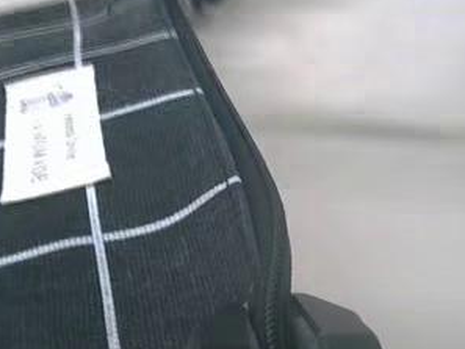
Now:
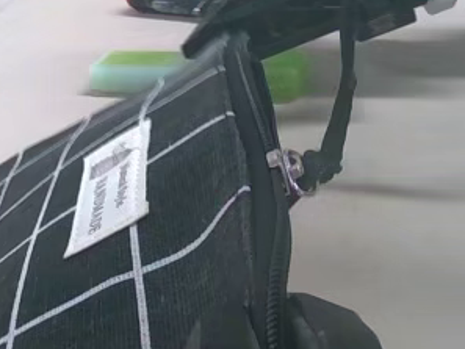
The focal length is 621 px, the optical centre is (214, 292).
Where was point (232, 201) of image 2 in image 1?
moved
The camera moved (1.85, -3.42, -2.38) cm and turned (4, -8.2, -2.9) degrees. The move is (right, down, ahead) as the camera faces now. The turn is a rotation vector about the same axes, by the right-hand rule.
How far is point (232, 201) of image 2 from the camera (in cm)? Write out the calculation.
Same point in image 1: it moved, so can't triangulate
Depth by eye ≈ 13.0 cm
